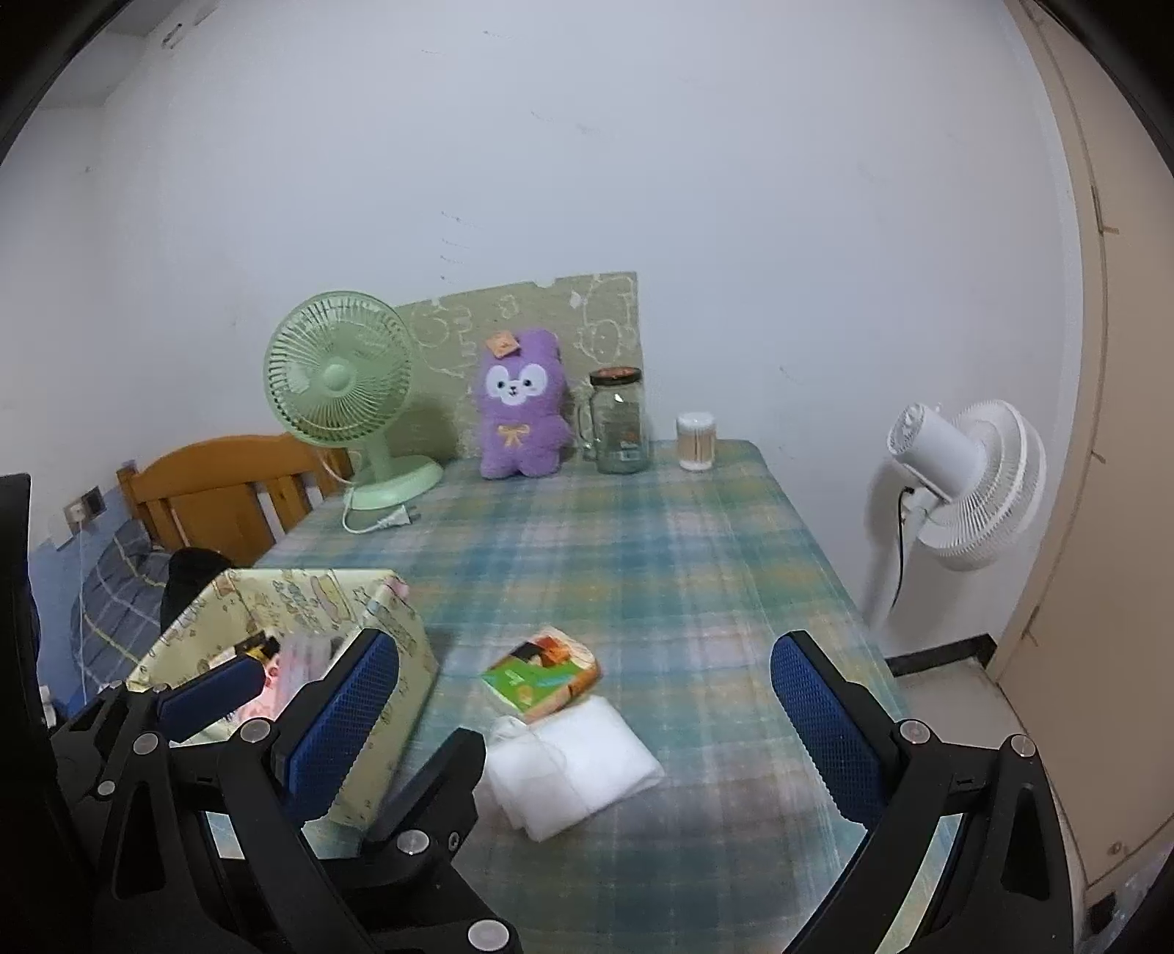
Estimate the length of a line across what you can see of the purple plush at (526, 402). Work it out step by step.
Actual span ≈ 12.0 cm
Edges: (479, 407), (561, 400)
Span in pixels = √((561 - 479)² + (407 - 400)²) = 82 px
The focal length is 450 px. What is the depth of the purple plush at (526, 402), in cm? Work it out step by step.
Depth = focal length · actual span / span in pixels = 450 · 12.0 / 82 = 65.9 cm
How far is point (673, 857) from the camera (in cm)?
18.4
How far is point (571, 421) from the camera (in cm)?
71.6
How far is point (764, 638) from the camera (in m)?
0.321
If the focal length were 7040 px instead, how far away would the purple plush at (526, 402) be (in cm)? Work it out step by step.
Depth = focal length · actual span / span in pixels = 7040 · 12.0 / 82 = 1030.2 cm
